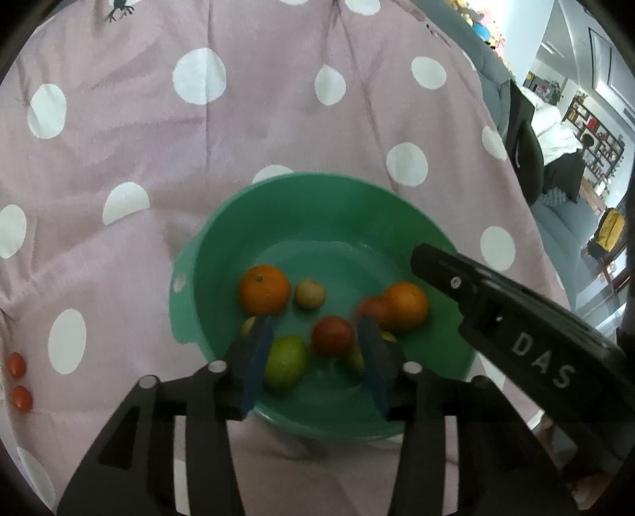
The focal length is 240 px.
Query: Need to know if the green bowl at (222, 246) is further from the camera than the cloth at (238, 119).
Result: no
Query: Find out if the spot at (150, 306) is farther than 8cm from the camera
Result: yes
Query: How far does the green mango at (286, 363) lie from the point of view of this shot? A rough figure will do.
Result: 15cm
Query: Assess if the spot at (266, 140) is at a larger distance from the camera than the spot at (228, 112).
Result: yes
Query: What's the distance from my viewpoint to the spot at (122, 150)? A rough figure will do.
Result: 19cm
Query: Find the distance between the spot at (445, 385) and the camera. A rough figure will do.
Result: 7cm
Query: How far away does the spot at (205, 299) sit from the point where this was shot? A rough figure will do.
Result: 14cm
